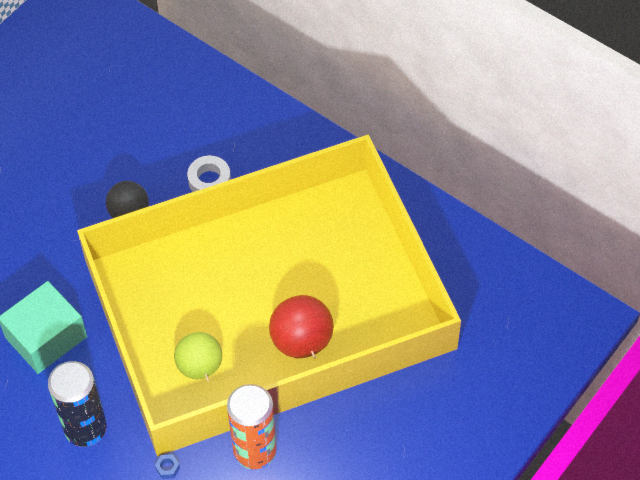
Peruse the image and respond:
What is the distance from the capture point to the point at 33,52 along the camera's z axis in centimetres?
229.9

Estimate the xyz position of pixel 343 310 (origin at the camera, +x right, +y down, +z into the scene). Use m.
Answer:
(0.030, 0.090, 2.072)

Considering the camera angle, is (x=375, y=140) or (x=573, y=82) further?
(x=375, y=140)

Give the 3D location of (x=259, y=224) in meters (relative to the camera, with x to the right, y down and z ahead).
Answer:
(-0.080, -0.021, 2.141)

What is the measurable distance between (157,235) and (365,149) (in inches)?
11.71

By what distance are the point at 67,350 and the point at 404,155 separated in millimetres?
724

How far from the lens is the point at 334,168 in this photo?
215.3 cm

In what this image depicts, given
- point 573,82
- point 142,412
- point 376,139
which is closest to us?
point 142,412

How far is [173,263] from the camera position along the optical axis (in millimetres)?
2112

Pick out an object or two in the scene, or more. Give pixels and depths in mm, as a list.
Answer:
- nut (167, 460): 1963 mm

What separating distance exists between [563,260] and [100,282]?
2.566ft

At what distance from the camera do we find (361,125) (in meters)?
2.561

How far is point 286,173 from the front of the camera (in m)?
2.119

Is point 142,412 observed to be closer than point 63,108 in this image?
Yes

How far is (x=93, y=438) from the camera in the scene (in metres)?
1.965

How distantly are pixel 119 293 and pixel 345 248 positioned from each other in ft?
0.984

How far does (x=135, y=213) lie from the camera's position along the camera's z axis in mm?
2067

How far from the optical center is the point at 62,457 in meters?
1.974
